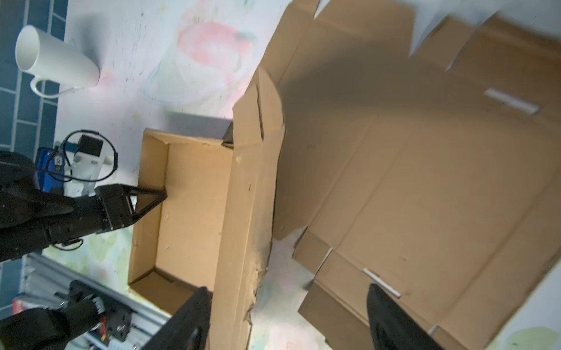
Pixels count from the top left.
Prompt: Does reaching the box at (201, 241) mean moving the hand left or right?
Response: Pretty sure it's left.

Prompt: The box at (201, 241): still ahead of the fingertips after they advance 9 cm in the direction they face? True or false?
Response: True.

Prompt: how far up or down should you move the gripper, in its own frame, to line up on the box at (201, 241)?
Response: Go 17.5 cm down.

